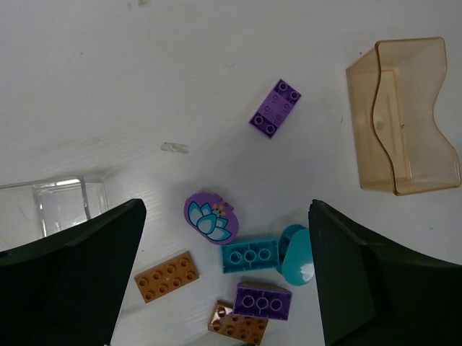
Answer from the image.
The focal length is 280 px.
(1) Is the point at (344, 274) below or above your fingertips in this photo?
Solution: Below
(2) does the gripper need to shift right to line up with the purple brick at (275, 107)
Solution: Yes
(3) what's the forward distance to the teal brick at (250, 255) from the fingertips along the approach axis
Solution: Around 4.8 cm
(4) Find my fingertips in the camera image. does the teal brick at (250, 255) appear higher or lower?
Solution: Lower
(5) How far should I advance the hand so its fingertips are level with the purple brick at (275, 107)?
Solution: Around 17.7 cm
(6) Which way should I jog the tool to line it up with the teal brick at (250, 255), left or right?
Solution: Right
